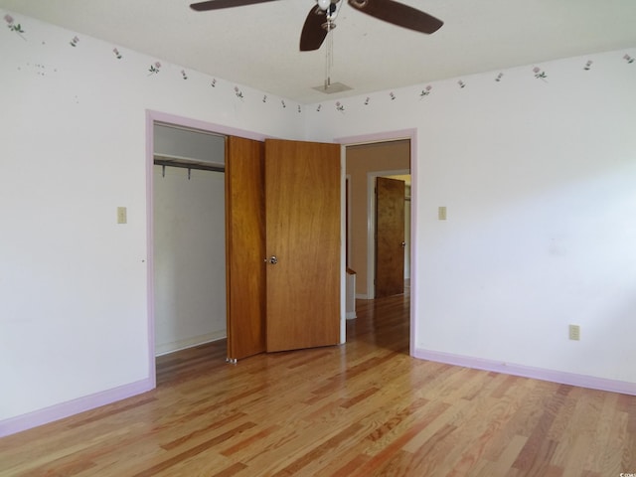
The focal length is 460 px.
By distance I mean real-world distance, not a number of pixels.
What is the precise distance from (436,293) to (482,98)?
1.70m

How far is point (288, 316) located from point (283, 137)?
1.76 meters

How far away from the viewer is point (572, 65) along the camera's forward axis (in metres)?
3.41

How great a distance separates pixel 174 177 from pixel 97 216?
4.56 ft

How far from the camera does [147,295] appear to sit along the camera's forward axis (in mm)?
3369

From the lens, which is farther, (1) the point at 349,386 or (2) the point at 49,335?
(1) the point at 349,386

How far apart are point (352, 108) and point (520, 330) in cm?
253

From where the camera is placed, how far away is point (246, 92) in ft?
13.6

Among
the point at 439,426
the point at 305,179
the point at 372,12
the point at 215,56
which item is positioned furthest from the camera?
the point at 305,179

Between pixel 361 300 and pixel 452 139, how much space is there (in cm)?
373

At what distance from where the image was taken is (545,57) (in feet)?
11.2

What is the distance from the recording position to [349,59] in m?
3.43

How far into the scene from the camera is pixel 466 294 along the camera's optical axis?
12.8 ft

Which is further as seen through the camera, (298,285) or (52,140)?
(298,285)

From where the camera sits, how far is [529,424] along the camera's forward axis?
2740 millimetres

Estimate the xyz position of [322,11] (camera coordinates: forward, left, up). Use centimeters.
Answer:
(195, -2, 97)

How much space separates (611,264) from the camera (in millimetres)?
3309

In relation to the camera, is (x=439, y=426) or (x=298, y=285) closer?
(x=439, y=426)

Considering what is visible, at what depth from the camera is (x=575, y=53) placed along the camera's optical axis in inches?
131

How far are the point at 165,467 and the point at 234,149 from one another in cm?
257

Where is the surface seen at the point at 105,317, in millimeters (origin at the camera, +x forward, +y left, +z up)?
(3111, 1444, -538)

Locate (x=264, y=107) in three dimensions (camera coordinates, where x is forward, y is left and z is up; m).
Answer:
(4.33, 0.50, 1.24)

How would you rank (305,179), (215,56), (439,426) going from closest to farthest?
(439,426) < (215,56) < (305,179)
